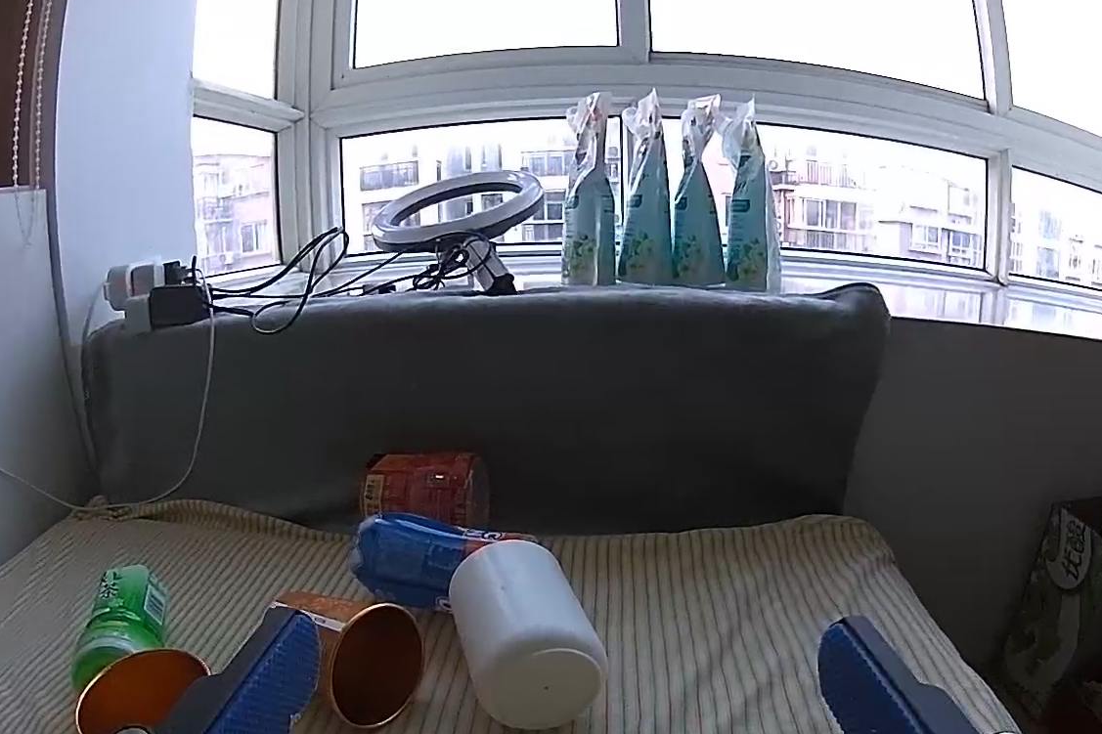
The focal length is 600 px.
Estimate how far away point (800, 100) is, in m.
1.057
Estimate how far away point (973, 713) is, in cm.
25.7
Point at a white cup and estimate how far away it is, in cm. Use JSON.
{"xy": [531, 646], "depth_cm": 27.6}
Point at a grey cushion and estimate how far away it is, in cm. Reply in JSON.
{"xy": [612, 408], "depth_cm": 50.8}
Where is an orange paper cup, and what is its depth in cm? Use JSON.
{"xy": [374, 655], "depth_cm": 32.5}
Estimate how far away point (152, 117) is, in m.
0.616
